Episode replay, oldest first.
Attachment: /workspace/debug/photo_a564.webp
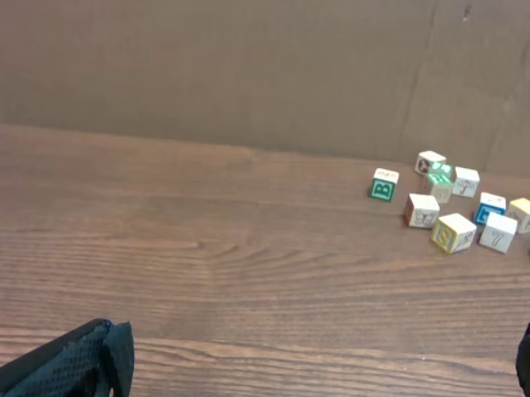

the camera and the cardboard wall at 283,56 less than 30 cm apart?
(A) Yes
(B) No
(B)
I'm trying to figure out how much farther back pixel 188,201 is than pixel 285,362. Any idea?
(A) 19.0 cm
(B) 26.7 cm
(A)
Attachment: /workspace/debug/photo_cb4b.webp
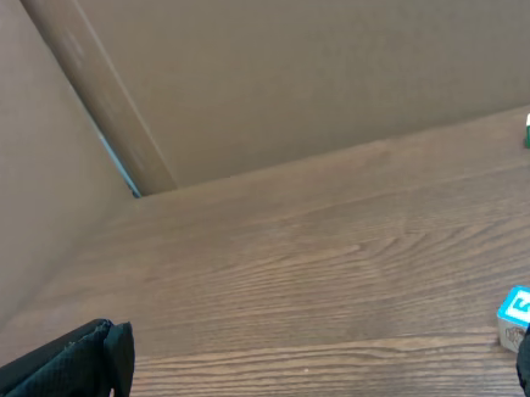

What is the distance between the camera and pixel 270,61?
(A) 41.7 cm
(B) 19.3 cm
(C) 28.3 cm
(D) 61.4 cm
(D)
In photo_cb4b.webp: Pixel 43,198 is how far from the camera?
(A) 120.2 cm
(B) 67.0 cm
(B)
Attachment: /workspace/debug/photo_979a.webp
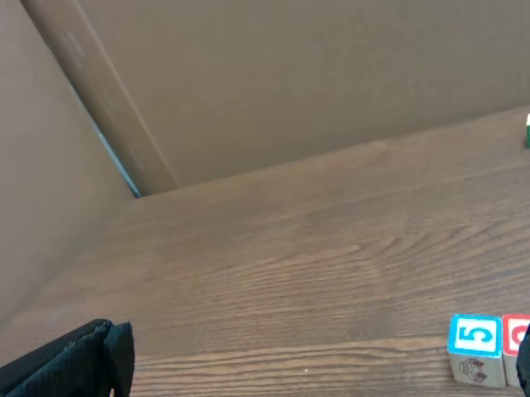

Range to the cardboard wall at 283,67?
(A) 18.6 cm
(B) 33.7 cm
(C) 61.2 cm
(C)
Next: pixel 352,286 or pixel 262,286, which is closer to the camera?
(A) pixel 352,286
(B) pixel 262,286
(A)
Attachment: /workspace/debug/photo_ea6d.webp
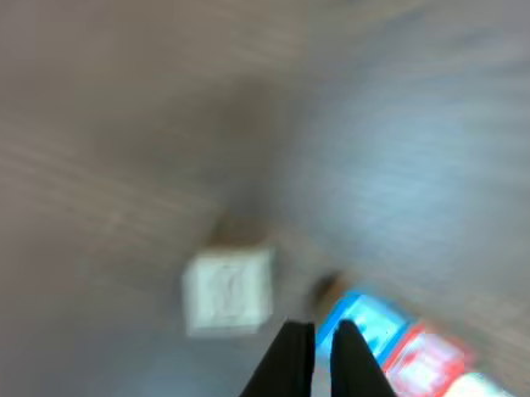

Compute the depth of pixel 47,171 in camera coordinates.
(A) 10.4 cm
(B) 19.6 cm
(B)
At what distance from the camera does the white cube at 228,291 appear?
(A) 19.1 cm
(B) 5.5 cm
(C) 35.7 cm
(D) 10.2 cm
(A)
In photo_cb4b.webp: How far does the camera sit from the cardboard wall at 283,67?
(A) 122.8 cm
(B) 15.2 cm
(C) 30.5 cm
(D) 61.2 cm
(D)
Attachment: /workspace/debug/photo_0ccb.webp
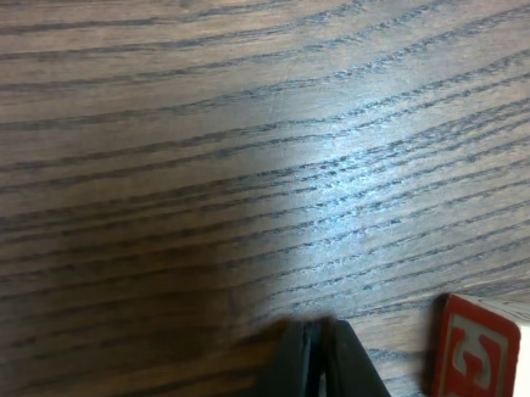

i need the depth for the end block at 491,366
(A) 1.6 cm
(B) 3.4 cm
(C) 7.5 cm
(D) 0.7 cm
(C)
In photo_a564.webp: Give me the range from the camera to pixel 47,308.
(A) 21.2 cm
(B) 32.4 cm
(B)
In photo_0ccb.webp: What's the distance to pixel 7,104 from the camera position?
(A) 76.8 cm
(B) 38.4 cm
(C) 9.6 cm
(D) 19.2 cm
(C)
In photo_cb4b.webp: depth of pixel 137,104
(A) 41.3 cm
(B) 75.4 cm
(B)
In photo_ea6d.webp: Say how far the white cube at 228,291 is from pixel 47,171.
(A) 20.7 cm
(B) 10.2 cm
(B)
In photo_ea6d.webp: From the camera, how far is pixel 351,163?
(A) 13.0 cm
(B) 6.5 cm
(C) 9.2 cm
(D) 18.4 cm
(D)
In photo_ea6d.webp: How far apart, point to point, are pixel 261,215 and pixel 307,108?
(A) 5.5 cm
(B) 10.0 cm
(A)
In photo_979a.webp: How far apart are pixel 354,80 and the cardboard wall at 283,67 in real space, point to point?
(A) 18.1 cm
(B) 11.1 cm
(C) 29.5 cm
(B)
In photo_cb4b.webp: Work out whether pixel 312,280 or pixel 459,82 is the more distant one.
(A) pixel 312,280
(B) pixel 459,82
(B)
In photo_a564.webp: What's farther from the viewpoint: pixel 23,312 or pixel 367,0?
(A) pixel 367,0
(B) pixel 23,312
(A)
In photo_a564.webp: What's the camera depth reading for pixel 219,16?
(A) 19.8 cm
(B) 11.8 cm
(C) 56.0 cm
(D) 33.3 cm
(C)
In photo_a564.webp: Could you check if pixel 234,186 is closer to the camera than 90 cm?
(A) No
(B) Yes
(B)
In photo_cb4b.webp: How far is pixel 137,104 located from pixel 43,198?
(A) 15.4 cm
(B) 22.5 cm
(B)
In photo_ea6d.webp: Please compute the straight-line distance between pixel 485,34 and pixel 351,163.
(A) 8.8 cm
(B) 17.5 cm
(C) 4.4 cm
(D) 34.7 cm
(A)
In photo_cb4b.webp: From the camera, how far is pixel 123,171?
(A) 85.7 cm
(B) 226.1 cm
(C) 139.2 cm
(A)
